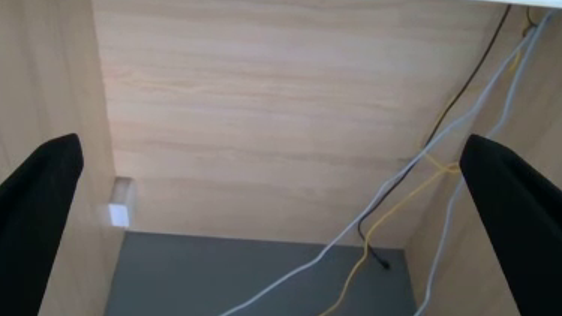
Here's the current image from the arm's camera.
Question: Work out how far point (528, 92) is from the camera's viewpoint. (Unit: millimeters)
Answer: 920 millimeters from the camera.

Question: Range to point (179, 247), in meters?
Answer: It's about 1.289 meters away.

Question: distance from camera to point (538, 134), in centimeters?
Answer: I'd estimate 88.6 centimeters.

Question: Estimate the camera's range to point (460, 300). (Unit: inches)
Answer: It's 42.5 inches away.

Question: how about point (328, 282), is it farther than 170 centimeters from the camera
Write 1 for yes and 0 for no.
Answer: 0

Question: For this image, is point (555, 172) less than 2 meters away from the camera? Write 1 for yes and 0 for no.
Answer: 1

